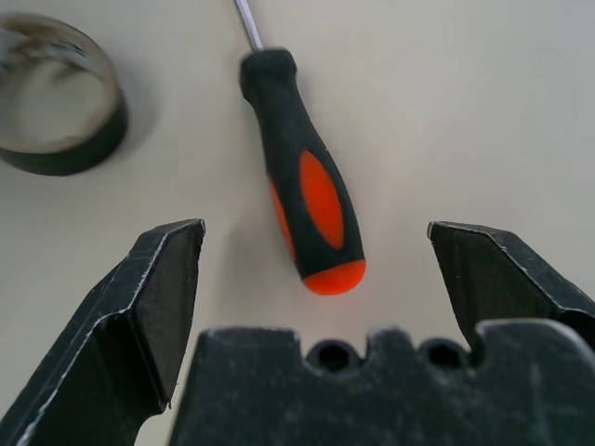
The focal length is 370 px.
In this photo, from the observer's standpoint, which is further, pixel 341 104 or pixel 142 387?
pixel 341 104

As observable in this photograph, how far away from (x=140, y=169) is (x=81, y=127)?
0.03m

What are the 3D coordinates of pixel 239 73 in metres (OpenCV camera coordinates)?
(-0.022, -0.055, 0.141)

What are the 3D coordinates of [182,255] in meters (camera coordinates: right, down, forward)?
(-0.026, 0.009, 0.085)

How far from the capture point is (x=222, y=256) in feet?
0.42

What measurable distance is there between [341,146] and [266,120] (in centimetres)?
3.3

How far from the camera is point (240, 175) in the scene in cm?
13.8

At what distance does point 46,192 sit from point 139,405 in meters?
0.09

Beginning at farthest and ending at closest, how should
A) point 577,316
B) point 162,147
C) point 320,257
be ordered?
point 162,147 → point 320,257 → point 577,316

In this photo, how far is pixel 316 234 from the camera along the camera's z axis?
0.12 meters

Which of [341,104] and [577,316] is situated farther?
[341,104]

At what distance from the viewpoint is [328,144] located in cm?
14.8

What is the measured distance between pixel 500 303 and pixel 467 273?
0.045 ft

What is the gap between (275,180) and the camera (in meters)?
0.12

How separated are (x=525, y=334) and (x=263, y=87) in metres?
0.11

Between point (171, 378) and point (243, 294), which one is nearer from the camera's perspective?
point (171, 378)

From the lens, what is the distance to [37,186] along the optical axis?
0.12 m

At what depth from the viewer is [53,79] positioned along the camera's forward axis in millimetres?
133

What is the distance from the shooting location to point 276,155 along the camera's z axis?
5.01 inches

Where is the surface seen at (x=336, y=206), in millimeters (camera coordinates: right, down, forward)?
(13, -4, 121)

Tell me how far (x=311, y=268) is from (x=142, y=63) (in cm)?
10.2

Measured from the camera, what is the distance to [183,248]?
0.278 feet

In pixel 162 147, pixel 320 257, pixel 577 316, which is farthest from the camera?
pixel 162 147
